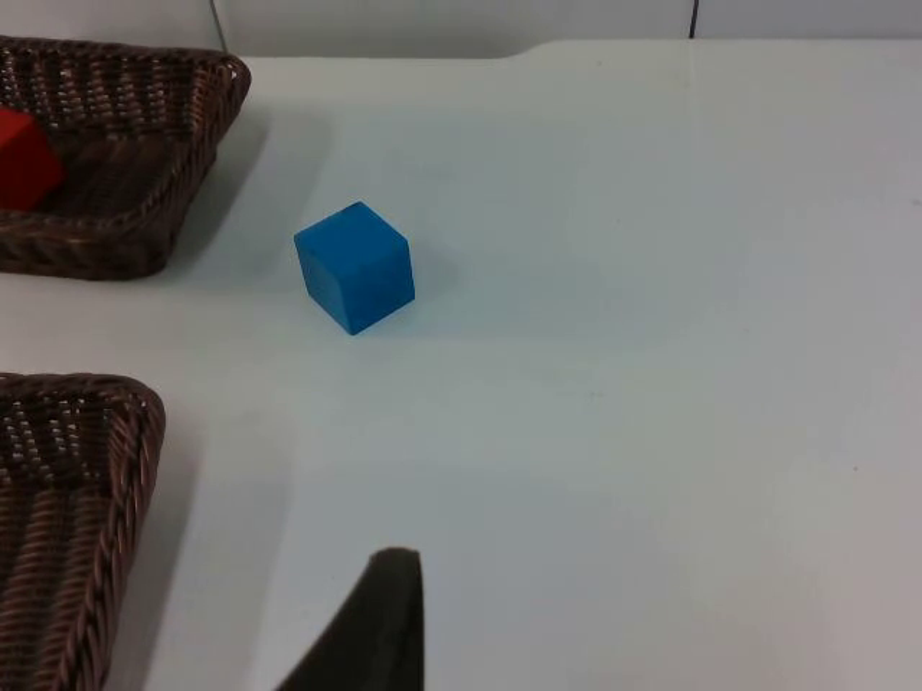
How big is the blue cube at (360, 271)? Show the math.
True span: about 6.8 cm
Edges: (328, 216), (386, 316)
Apparent span = sqrt((386 - 328)^2 + (316 - 216)^2) = 116 px
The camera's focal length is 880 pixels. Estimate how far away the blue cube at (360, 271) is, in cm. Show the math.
Depth = focal length * true span / apparent span = 880 * 6.8 / 116 = 51.6 cm
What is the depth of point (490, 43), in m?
0.740
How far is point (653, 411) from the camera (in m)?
0.478
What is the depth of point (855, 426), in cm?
46.4
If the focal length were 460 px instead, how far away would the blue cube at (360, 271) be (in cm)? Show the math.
Depth = focal length * true span / apparent span = 460 * 6.8 / 116 = 27.0 cm
